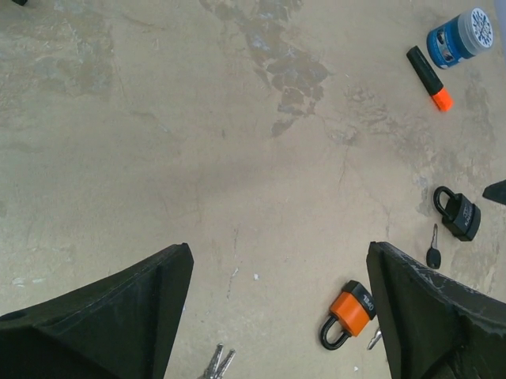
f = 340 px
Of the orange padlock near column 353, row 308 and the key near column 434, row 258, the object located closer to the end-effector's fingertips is the orange padlock.
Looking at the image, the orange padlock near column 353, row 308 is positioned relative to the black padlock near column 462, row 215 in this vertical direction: down.
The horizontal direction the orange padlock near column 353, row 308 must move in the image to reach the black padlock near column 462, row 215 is right.
